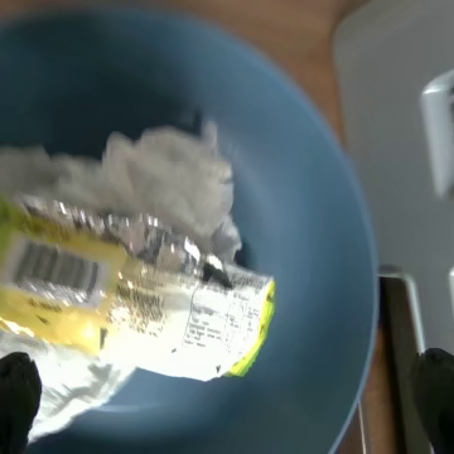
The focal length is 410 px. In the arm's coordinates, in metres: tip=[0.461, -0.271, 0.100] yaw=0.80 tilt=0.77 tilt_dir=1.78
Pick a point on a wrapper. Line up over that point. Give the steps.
Wrapper: at (107, 296)
Spot straight below the gripper: (139, 343)
Gap right in the picture ≈ -0.013 m
Gap up in the picture ≈ 0.016 m
Picture right, in the arm's axes = (cos(yaw), sin(yaw)) = (cos(0.80), sin(0.80)) = (0.697, 0.717)
Picture up, in the arm's axes = (-sin(yaw), cos(yaw)) = (-0.717, 0.697)
Move = gap right · picture right + gap up · picture up = -0.013 · (0.697, 0.717) + 0.016 · (-0.717, 0.697) = (-0.021, 0.002) m
New position = tip + move = (0.461, -0.271) + (-0.021, 0.002) = (0.440, -0.269) m
Distance to move = √((-0.021)² + 0.002²) = 0.021 m
Lined up already (within 0.02 m)? 0.021 ≥ 0.02, so no
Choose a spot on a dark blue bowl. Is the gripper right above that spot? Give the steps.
Dark blue bowl: at (327, 290)
Spot straight below the gripper: (139, 343)
Gap right in the picture ≈ 0.089 m
Gap up in the picture ≈ 0.020 m
Picture right, in the arm's axes = (cos(yaw), sin(yaw)) = (cos(0.80), sin(0.80)) = (0.697, 0.717)
Picture up, in the arm's axes = (-sin(yaw), cos(yaw)) = (-0.717, 0.697)
Move = gap right · picture right + gap up · picture up = 0.089 · (0.697, 0.717) + 0.020 · (-0.717, 0.697) = (0.048, 0.078) m
New position = tip + move = (0.461, -0.271) + (0.048, 0.078) = (0.509, -0.193) m
Distance to move = √(0.048² + 0.078²) = 0.092 m
Lined up (within 0.02 m)? 0.092 ≥ 0.02, so no
